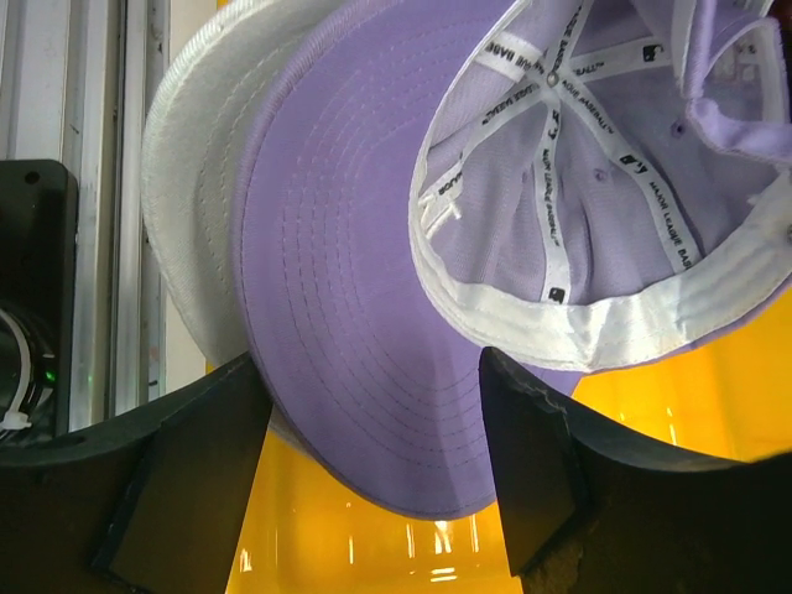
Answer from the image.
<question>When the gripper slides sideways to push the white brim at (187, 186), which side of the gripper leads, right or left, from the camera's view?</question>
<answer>left</answer>
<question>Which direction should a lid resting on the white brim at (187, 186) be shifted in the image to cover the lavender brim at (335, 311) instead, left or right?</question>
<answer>right</answer>
